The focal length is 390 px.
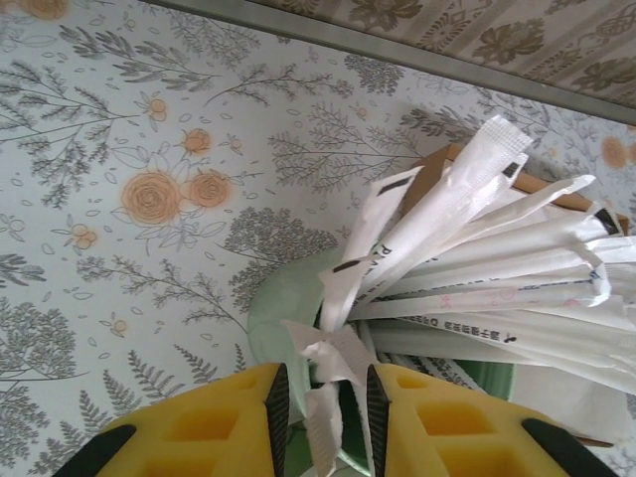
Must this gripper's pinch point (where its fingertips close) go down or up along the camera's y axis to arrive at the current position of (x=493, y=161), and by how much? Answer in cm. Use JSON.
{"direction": "up", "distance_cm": 5.9}

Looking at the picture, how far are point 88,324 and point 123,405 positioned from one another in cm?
6.1

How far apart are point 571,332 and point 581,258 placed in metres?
0.028

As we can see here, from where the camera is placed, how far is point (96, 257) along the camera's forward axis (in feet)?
0.881

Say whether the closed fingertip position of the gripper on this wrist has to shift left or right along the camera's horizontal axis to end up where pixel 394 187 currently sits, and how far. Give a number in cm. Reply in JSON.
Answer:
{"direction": "right", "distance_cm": 1.8}

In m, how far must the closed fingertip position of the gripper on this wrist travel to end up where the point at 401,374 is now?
0.020

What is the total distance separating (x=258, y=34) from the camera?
0.327 meters

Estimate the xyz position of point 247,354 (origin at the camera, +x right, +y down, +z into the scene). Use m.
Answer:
(-0.056, 0.087, 0.293)

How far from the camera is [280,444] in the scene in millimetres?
89

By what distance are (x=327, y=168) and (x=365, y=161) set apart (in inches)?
1.45

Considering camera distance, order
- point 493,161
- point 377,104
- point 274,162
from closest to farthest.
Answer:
point 493,161
point 274,162
point 377,104

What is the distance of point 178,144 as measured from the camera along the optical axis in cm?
29.5

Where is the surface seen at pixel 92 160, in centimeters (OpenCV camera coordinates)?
(-16.4, -5.6, 27.5)

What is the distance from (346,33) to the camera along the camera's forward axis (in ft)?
1.210

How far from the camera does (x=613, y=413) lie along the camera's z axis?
1.063ft

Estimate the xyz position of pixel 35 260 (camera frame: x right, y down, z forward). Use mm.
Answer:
(-192, 15, 257)

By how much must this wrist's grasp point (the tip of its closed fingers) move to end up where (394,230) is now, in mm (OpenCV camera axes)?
(27, -38, 63)

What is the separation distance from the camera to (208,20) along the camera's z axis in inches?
12.37

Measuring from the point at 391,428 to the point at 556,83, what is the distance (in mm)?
514

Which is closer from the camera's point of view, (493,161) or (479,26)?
(493,161)

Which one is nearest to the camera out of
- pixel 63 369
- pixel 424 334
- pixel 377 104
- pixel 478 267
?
pixel 478 267

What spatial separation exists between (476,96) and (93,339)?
40.4cm

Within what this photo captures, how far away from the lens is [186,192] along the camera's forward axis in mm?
293

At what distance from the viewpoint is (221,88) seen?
311 mm

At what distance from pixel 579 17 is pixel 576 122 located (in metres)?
0.124

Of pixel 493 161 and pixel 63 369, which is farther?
pixel 63 369

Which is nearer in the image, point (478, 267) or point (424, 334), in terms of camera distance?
point (478, 267)
